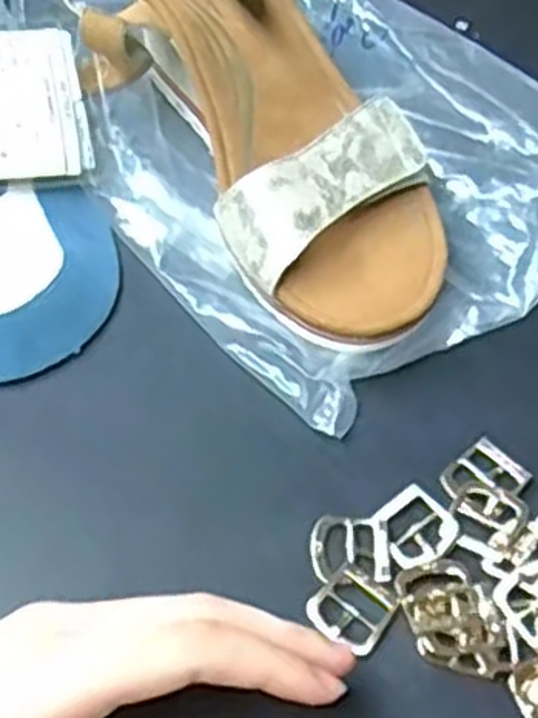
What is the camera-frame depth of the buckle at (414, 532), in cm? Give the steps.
Edges: (388, 502), (442, 556)
Physical size across the line of sight ≈ 2.8 cm
Size in the image = √((442 - 388)² + (556 - 502)²) = 76 px
Focal length ≈ 960 px
Depth = focal length × physical size / size in the image = 960 × 2.8 / 76 = 35.4 cm
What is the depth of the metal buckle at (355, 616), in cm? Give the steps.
Edges: (317, 590), (382, 637)
Physical size across the line of sight ≈ 2.8 cm
Size in the image = √((382 - 317)² + (637 - 590)²) = 80 px
Depth = focal length × physical size / size in the image = 960 × 2.8 / 80 = 33.6 cm
